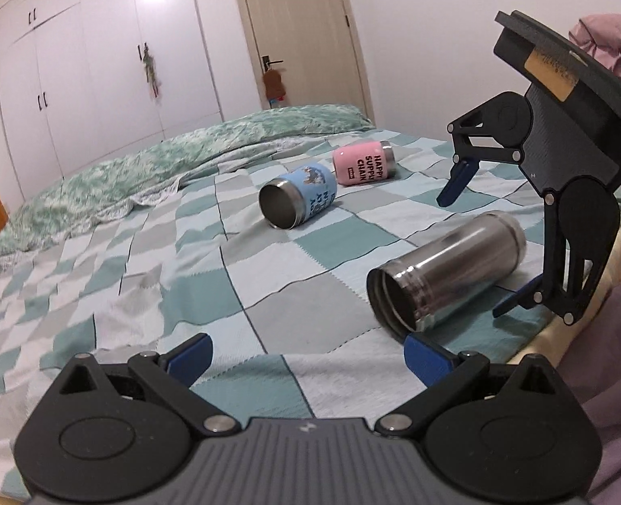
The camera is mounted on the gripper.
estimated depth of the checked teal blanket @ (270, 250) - 39.2 cm
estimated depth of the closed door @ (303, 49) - 195.0 cm
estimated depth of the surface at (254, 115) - 107.8 cm
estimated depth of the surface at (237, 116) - 199.1 cm
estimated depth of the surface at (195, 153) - 94.2 cm
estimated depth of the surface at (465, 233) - 21.7 cm
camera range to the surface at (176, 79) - 170.8 cm
